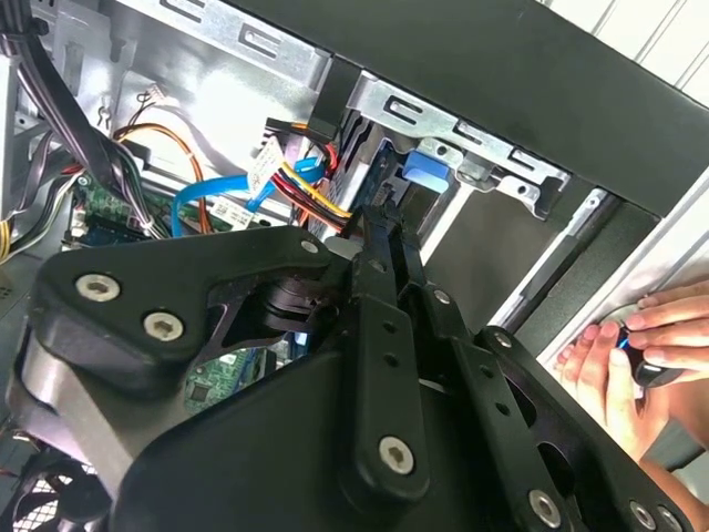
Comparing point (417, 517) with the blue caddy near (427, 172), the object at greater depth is the blue caddy near (427, 172).
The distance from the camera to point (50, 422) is 7.4 centimetres.
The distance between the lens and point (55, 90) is 16.4 centimetres.
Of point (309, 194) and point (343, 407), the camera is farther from point (309, 194).
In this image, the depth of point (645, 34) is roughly 28.5 centimetres.
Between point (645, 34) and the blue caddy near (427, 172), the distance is 24.0 centimetres.
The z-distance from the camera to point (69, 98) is 16.9 centimetres.
